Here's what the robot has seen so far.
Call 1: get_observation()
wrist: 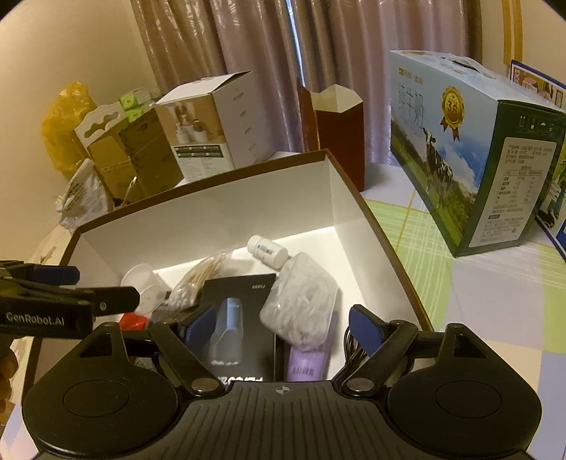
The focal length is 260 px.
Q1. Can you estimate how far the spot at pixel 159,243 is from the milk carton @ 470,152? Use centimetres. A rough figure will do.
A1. 38 centimeters

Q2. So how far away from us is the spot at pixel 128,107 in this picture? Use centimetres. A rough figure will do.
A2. 104 centimeters

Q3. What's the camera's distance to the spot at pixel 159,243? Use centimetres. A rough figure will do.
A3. 33 centimeters

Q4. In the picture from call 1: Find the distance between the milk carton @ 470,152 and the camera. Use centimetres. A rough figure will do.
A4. 20 centimeters

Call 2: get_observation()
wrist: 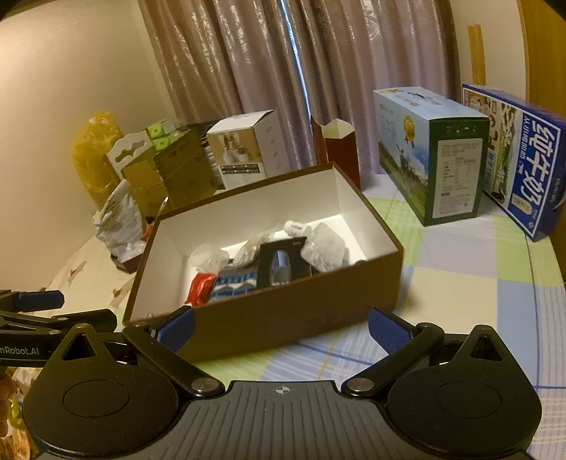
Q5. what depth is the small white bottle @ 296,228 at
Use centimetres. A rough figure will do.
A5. 48 centimeters

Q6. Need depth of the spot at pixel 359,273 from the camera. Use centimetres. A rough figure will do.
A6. 27 centimeters

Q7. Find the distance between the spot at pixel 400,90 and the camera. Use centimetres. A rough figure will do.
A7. 48 centimeters

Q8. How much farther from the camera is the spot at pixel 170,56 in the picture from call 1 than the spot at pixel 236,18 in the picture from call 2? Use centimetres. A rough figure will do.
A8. 22 centimeters

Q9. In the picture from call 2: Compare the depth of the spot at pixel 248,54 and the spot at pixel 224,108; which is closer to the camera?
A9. the spot at pixel 248,54

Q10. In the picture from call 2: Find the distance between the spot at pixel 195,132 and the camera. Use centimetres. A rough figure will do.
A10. 131 centimeters

